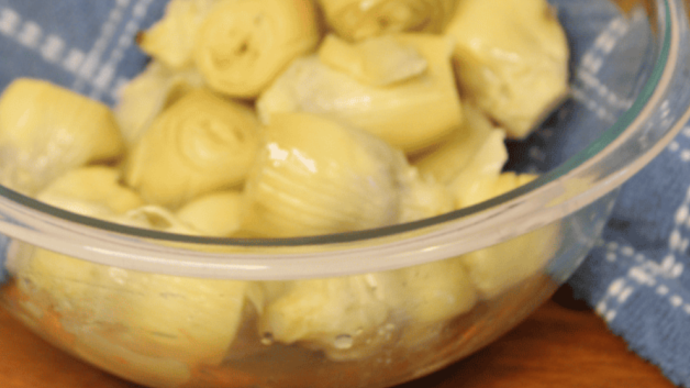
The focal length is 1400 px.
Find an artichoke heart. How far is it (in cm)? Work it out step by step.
Pixel: (137, 307)
Edge pixels: (17, 276), (236, 331)
Apparent size = √((236 − 17)² + (331 − 276)²) = 226 px
Actual size ≈ 5.2 cm
Depth = focal length × actual size ÷ apparent size = 1400 × 5.2 ÷ 226 = 32.2 cm
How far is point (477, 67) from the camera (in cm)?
39.6
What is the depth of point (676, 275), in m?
0.384
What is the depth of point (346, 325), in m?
0.320
